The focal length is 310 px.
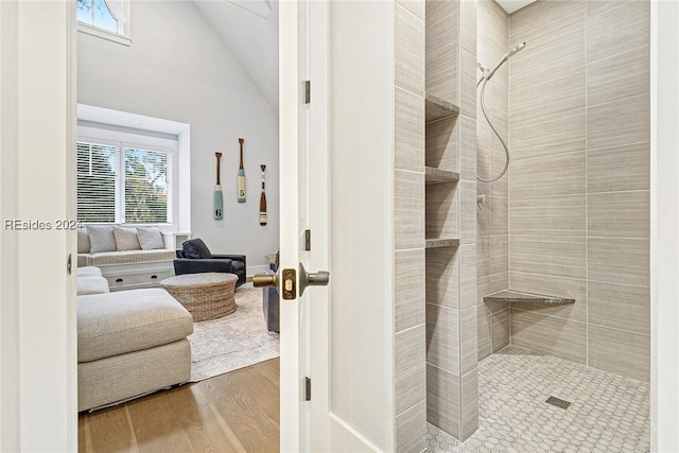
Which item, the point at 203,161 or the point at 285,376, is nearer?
the point at 285,376

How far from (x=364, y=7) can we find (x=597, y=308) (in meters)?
2.31

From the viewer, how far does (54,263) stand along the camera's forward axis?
0.87m

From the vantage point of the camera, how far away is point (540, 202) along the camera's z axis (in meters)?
2.34

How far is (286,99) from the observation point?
0.78 m

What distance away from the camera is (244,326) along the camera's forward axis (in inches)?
117

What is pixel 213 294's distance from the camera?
3188mm

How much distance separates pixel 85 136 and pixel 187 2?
103 inches

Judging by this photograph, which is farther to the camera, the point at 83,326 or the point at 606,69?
the point at 606,69

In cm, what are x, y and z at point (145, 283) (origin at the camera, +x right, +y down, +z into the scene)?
(-283, 84, 461)

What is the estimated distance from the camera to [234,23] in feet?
16.0

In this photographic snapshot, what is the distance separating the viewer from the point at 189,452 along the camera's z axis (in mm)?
1392

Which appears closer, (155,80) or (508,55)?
(508,55)

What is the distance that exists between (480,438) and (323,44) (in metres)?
1.85

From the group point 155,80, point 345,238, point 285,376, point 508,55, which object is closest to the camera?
point 285,376

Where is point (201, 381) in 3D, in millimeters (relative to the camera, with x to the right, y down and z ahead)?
(-878, 982, 1996)

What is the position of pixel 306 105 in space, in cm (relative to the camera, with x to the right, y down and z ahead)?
(-11, -40, 104)

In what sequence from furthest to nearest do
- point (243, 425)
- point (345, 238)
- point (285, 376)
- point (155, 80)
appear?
1. point (155, 80)
2. point (243, 425)
3. point (345, 238)
4. point (285, 376)

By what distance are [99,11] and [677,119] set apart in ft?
20.2

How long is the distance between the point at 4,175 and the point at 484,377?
2.42 meters

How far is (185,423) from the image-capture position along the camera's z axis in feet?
5.21

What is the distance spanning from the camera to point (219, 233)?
17.7 feet

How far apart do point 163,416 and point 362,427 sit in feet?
3.61
